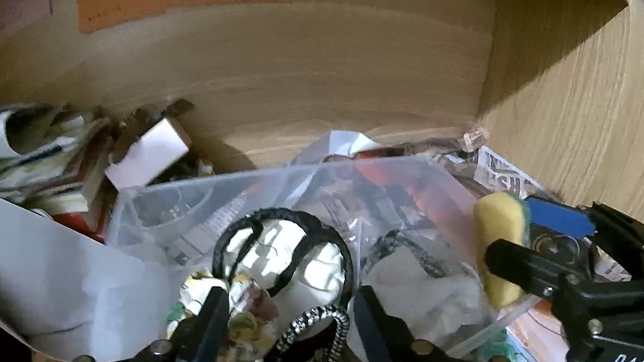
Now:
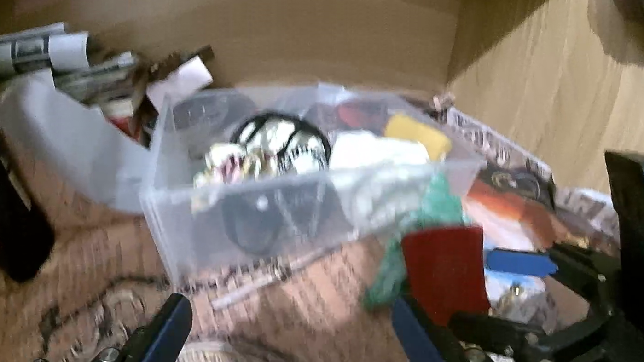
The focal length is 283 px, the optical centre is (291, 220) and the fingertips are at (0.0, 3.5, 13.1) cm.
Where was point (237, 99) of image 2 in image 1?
[223, 182]
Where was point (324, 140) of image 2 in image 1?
[343, 248]
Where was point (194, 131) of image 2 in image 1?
[170, 224]
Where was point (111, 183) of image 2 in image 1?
[76, 300]
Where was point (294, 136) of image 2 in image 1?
[302, 246]
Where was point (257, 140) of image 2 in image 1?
[251, 252]
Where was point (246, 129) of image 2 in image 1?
[235, 237]
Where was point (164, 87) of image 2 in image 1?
[125, 168]
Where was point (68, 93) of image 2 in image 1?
[3, 196]
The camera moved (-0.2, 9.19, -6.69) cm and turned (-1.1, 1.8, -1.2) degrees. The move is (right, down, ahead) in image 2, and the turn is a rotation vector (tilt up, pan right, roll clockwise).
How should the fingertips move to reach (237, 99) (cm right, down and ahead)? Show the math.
In image 1: (223, 182)
Lens distortion: too large to triangulate
Depth by eye: about 25.6 cm
Right of the camera: about -5.3 cm
Down from the camera: about -11.9 cm
From the fingertips = (right, down, depth) - fingertips = (-5.3, -11.9, 25.6) - (0.0, 3.5, 13.1) = (-5.3, -15.4, 12.5) cm
Would the fingertips close on that exact spot? no
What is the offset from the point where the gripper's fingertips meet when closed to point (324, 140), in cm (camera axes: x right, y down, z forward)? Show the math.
In image 1: (343, 248)
Lens distortion: small
With the camera's turn undone = (343, 248) rotated by (1.1, -1.8, 1.2) degrees = (333, 243)
Disparity in y = 243 - 140 = 103 px
Pixels from centre = 243 - 220 = 23 px
Depth = (focal length * move down - pixels from centre * move ahead) / disparity = (283 * 9.19 - 23 * (-6.69)) / 103 = (2600.77 - (-153.87)) / 103 = 2754.64 / 103 = 26.7 cm
Right of the camera: about 3.2 cm
Down from the camera: about -7.8 cm
From the fingertips = (right, down, depth) - fingertips = (3.2, -7.8, 26.7) - (0.0, 3.5, 13.1) = (3.2, -11.3, 13.6) cm
Would the fingertips close on that exact spot? no
